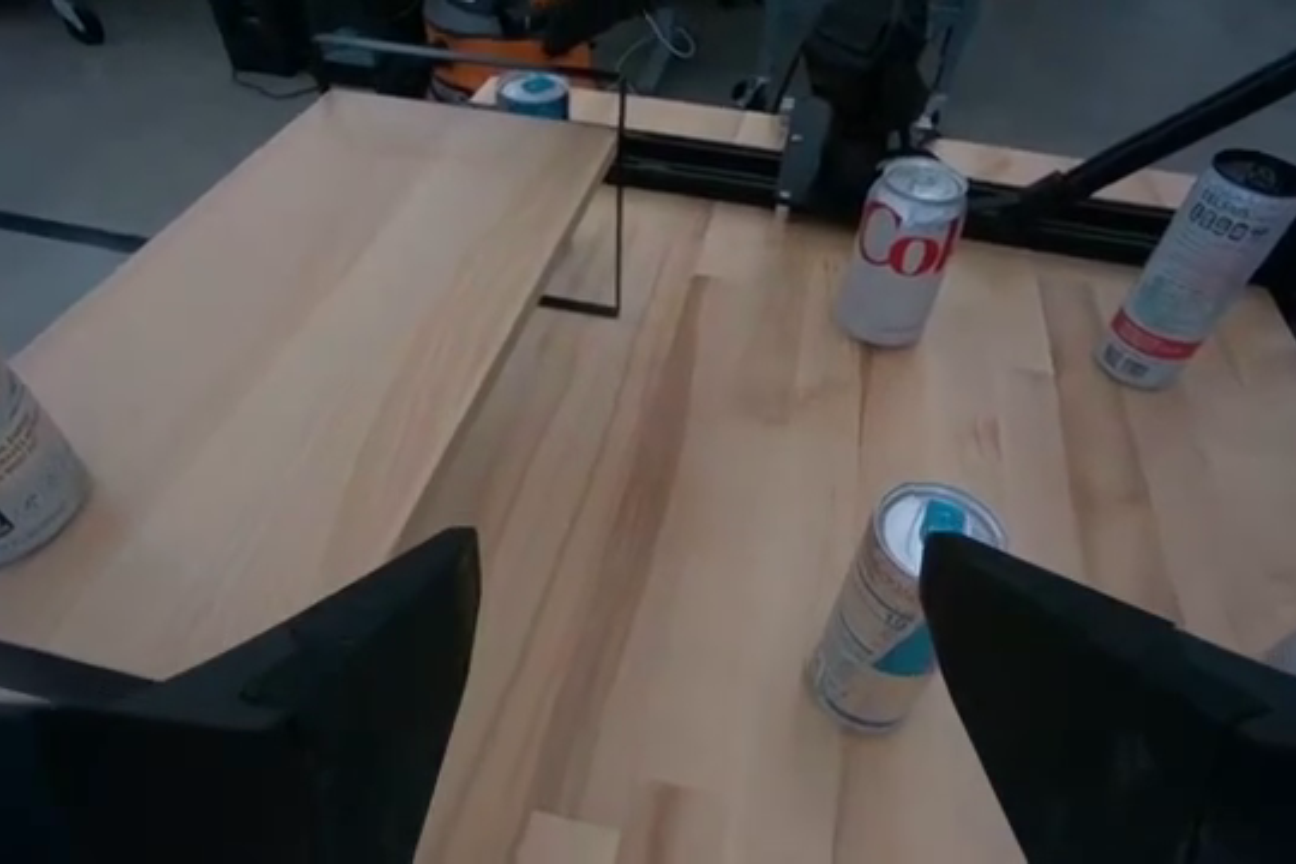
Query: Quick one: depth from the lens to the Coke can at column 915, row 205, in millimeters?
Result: That's 491 mm.
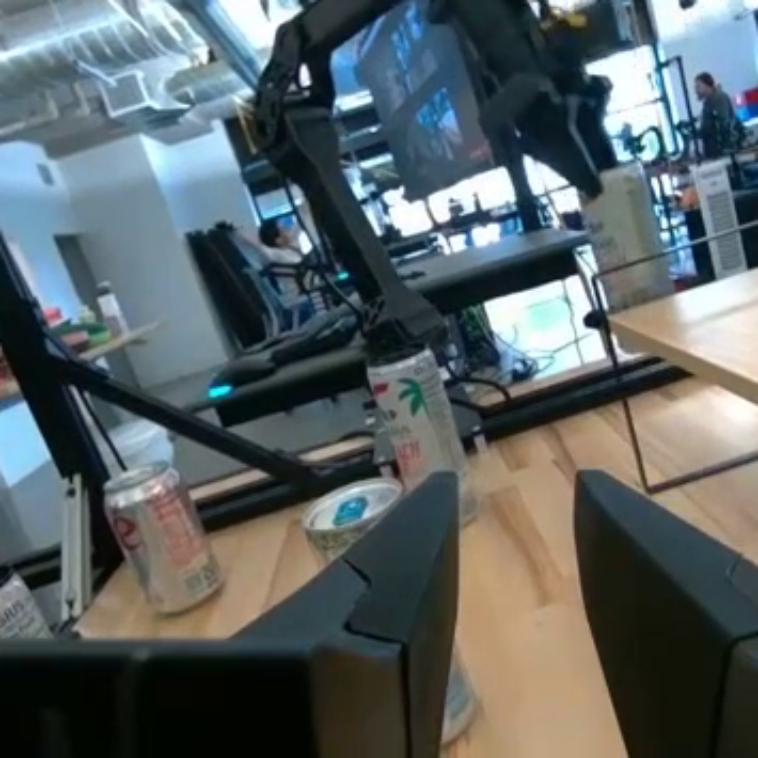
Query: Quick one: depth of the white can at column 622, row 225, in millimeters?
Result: That's 556 mm.
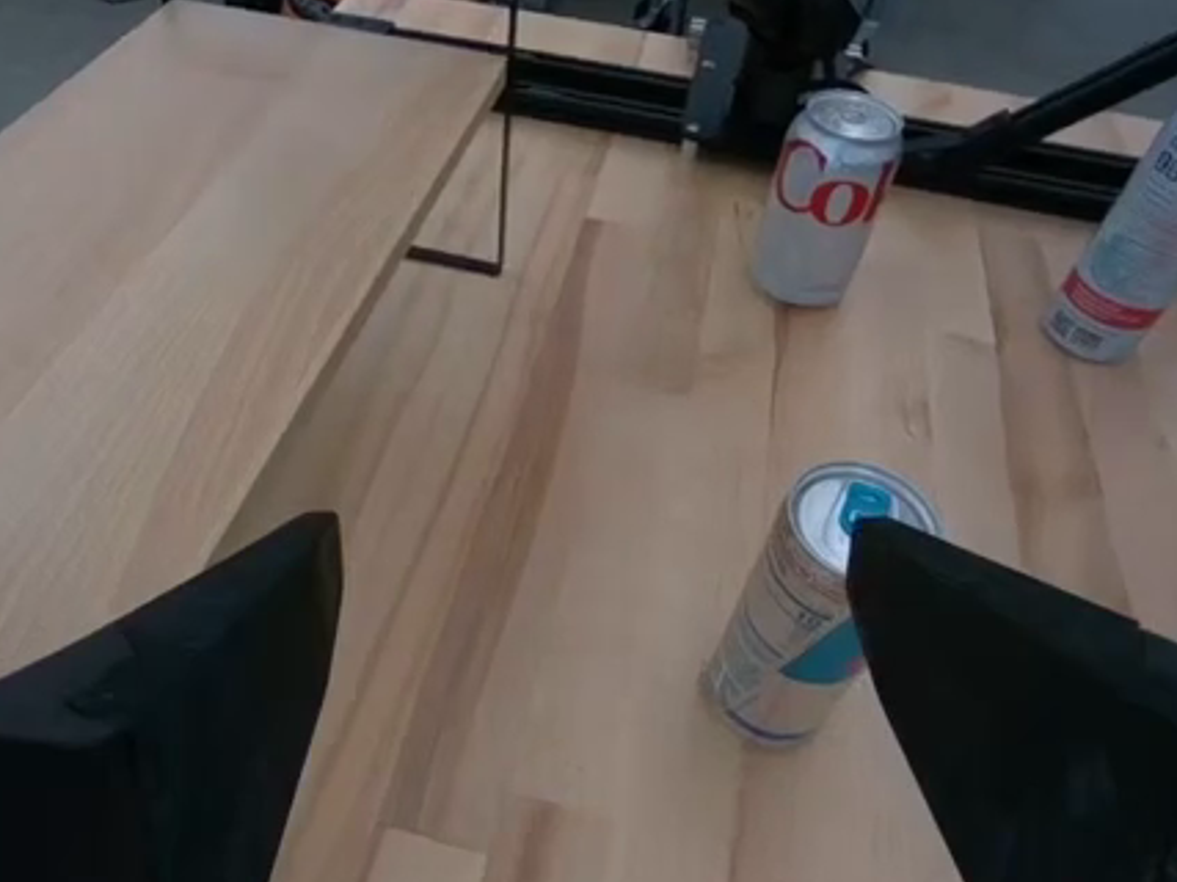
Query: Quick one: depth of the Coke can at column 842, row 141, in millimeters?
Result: That's 491 mm.
